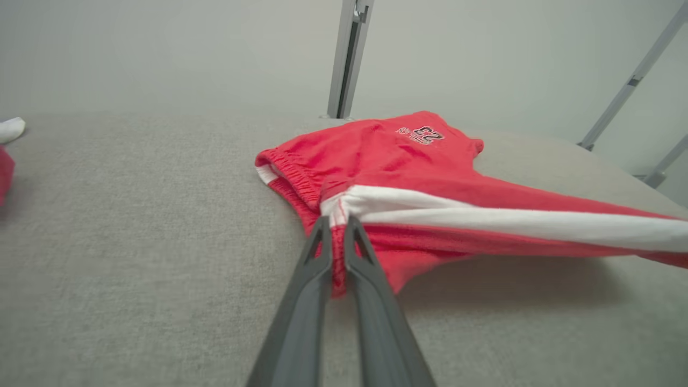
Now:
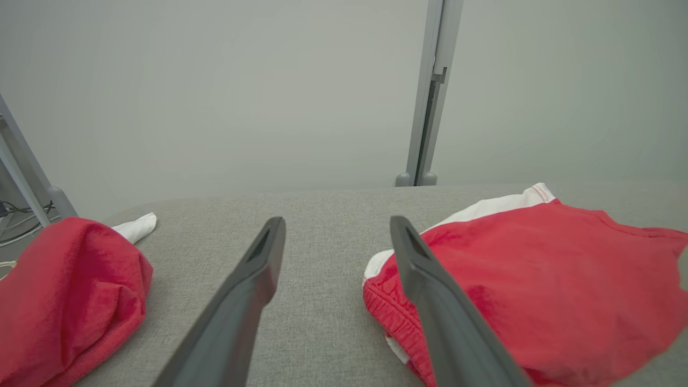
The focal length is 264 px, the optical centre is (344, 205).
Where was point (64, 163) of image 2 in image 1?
out of view
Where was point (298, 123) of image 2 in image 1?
[210, 46]
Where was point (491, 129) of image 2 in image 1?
[407, 79]
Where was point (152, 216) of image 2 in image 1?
[20, 121]
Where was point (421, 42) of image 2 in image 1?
out of view
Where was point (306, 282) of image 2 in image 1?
[192, 180]
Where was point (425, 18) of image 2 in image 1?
out of view
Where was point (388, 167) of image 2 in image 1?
[309, 108]
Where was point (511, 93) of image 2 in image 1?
[427, 45]
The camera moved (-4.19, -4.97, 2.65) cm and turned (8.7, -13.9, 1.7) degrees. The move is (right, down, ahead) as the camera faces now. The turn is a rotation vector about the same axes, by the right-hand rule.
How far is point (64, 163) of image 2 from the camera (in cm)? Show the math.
In image 1: out of view, so can't triangulate
Depth ~ 65.0 cm
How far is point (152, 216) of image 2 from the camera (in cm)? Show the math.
In image 1: (20, 121)
Lens distortion: too large to triangulate
Depth ~ 32.9 cm
